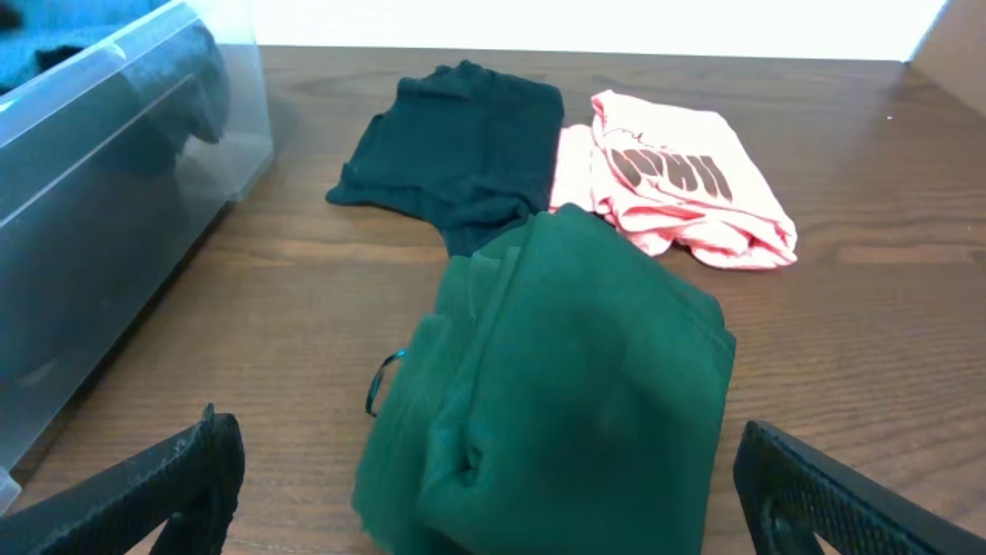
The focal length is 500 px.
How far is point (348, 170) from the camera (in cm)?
36.5
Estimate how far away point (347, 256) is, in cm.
32.1
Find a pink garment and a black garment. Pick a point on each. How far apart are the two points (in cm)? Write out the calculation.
Pink garment: pixel (655, 170), depth ≈ 32.2 cm
Black garment: pixel (450, 164), depth ≈ 36.4 cm
Difference in the image plane ≈ 13.6 cm
Depth difference = 36.4 − 32.2 = 4.2 cm
Total distance = √(difference in the image plane² + depth difference²) = √(13.6² + 4.2²) = 14.2 cm
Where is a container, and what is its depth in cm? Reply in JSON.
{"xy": [134, 128], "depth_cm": 24.2}
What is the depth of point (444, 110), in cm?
39.3
